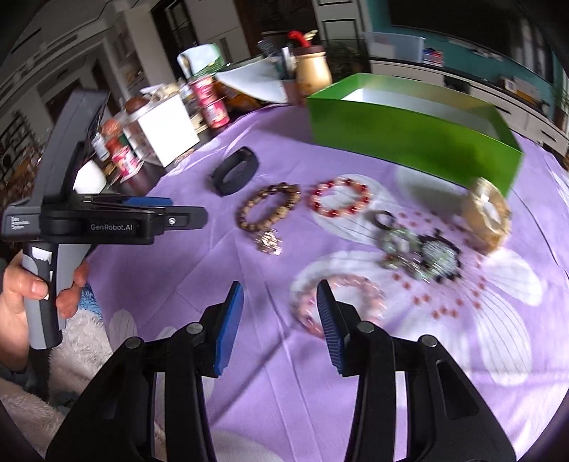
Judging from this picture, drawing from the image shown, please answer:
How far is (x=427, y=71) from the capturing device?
102.9cm

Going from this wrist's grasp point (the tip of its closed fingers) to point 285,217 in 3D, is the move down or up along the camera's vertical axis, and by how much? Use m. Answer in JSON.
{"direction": "up", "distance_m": 0.050}

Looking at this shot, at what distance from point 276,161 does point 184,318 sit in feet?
0.730

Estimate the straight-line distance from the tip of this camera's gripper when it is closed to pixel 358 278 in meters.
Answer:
0.063

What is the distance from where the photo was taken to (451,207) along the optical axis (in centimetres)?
17.6

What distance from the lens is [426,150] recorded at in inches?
7.58

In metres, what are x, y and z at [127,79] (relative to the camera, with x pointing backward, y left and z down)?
(-2.569, 2.888, -2.856)

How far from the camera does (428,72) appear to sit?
102.9cm

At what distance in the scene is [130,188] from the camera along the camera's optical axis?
0.373 m

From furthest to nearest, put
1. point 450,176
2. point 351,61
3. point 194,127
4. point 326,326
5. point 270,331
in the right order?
point 351,61 → point 194,127 → point 450,176 → point 270,331 → point 326,326

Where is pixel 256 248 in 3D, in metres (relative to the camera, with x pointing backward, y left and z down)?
(-0.197, 0.022, 0.016)

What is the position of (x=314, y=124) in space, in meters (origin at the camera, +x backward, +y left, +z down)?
(-0.268, -0.045, -0.143)

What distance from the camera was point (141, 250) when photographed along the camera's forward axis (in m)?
0.231

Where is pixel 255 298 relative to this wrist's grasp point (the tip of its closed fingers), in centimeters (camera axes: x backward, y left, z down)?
(-3.6, 2.2, 1.6)

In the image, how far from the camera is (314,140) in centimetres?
29.0

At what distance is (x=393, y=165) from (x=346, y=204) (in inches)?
3.70

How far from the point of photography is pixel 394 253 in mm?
160

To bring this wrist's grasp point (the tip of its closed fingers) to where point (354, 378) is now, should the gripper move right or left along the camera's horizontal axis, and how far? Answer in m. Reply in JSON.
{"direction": "right", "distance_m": 0.045}

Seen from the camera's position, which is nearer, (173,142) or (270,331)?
(270,331)

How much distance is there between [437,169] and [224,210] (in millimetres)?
252

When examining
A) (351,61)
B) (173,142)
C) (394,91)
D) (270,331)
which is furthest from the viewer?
(351,61)

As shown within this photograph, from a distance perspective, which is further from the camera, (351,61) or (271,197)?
(351,61)

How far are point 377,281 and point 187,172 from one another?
31.5cm

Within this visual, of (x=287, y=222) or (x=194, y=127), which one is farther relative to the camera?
(x=194, y=127)

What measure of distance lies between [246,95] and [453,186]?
16.85 inches

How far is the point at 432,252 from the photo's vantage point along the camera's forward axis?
153mm

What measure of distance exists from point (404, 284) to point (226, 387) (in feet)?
0.490
